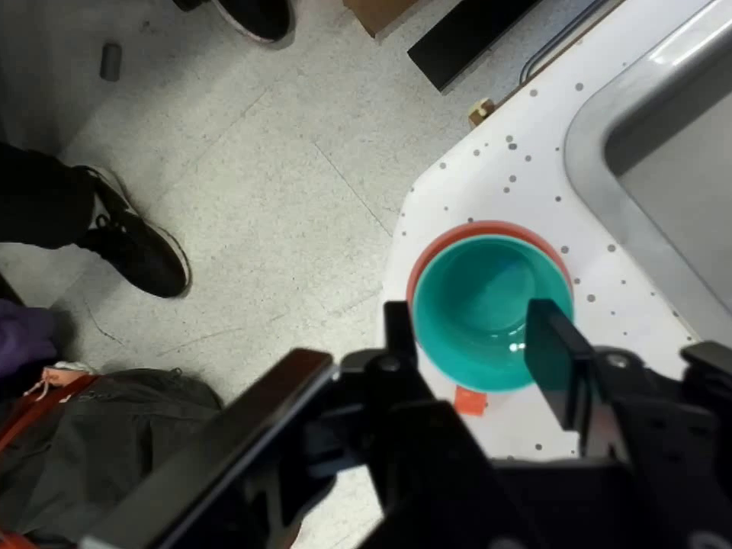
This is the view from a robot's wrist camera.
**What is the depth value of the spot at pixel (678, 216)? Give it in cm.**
27.0 centimeters

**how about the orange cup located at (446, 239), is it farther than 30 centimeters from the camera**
nope

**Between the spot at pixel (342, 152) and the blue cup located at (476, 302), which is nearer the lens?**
the blue cup located at (476, 302)

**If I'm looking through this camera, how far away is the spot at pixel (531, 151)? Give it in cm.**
22.8 centimeters

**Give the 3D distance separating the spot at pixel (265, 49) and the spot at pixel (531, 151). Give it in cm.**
67.9 centimeters

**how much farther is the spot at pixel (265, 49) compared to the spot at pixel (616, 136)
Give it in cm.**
58.5 centimeters

